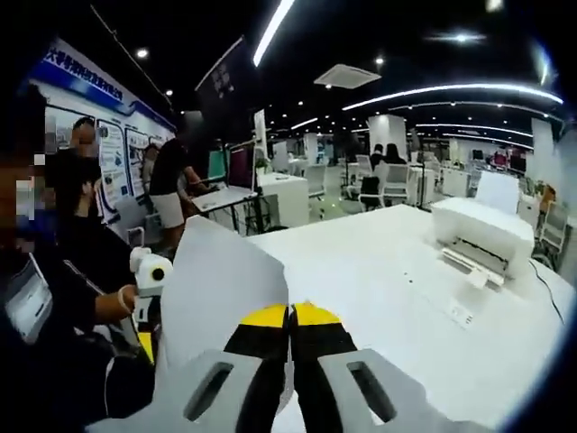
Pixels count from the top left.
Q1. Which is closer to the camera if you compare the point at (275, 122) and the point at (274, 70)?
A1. The point at (274, 70)

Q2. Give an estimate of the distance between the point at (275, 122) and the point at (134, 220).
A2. 4.38 m

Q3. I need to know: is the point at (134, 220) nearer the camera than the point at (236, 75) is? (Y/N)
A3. N

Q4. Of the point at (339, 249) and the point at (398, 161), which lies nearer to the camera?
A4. The point at (339, 249)

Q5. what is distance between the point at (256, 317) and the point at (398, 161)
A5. 3.05 m

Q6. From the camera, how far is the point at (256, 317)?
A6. 0.09 m

